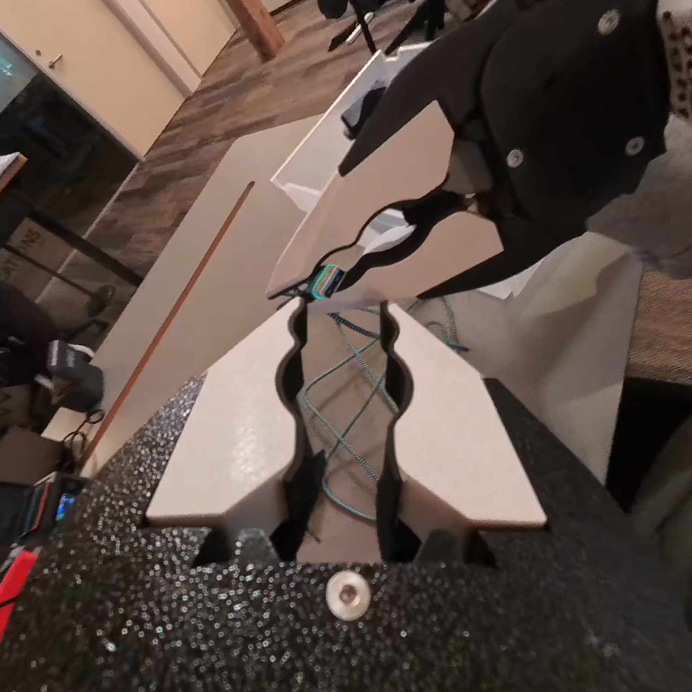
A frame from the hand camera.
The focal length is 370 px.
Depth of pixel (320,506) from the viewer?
32.3 centimeters.
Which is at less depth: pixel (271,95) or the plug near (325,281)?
The plug near (325,281).
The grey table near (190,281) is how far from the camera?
61.6 centimeters.
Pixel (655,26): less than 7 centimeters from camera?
Nope.
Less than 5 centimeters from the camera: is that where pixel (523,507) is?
Nope.
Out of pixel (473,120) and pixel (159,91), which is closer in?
Pixel (473,120).
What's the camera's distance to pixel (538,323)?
30.3 centimeters.
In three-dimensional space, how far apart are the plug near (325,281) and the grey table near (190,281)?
54.1 centimeters.
